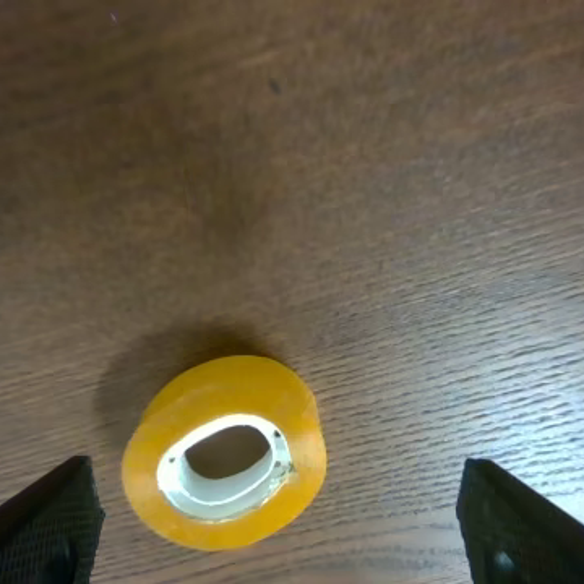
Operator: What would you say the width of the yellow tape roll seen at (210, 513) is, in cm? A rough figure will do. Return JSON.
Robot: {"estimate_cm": 6}
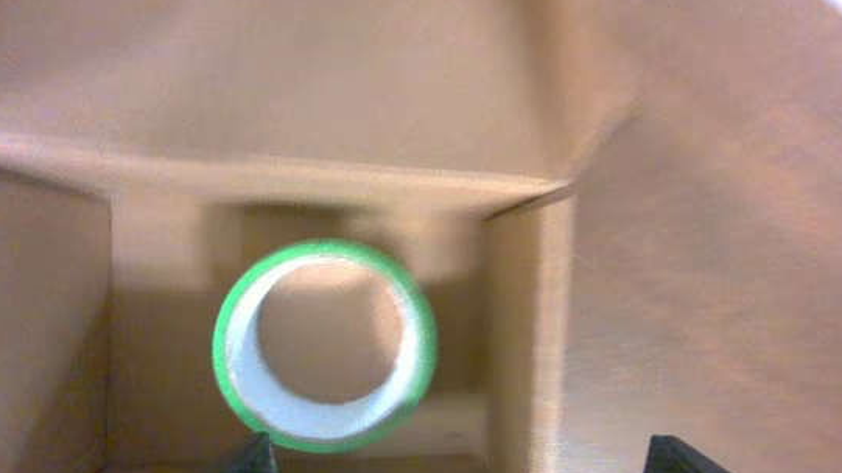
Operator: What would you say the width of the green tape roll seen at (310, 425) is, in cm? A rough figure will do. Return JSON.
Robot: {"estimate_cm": 10}
